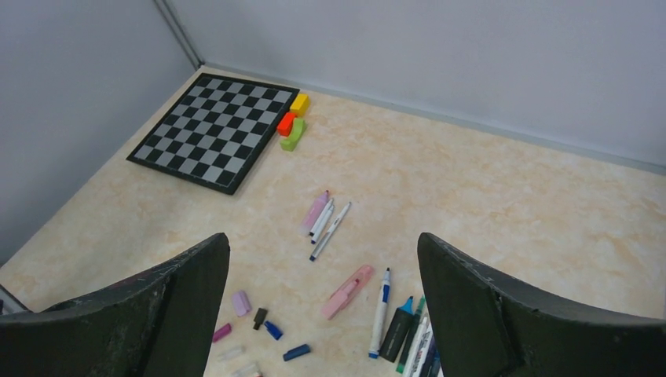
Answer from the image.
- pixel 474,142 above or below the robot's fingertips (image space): above
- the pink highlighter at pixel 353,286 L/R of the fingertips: right
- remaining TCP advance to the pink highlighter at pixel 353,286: 15.6 centimetres
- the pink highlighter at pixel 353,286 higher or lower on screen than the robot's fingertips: lower
